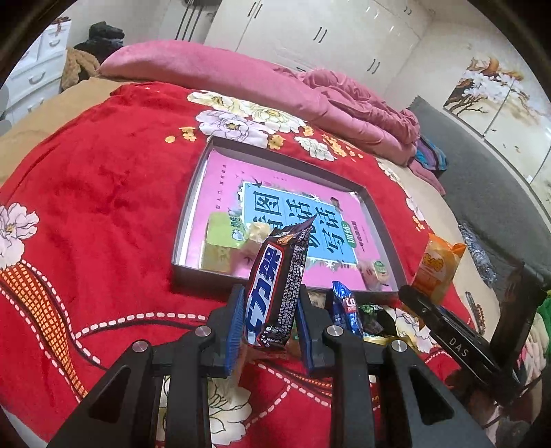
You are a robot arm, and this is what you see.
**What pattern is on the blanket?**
Floral

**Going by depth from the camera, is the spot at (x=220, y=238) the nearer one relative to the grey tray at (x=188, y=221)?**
Yes.

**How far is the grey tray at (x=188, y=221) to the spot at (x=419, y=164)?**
They're about 154.5 centimeters apart.

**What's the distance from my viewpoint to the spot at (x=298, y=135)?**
46.6 centimeters from the camera.

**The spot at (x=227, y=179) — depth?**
The camera is 28.3 centimeters from the spot at (x=227, y=179).

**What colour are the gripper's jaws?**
The gripper's jaws are black.

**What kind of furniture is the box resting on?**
A bed

